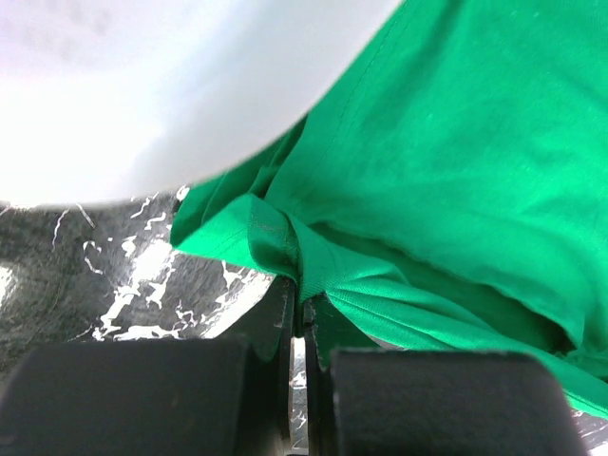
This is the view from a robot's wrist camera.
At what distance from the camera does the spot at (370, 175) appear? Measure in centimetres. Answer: It's roughly 17.3 centimetres from the lens.
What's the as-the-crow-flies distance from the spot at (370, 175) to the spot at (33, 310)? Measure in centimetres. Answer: Somewhere around 19.7 centimetres.
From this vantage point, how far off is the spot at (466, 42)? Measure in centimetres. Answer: I'd estimate 14.4 centimetres.
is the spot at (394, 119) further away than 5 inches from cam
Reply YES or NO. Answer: YES
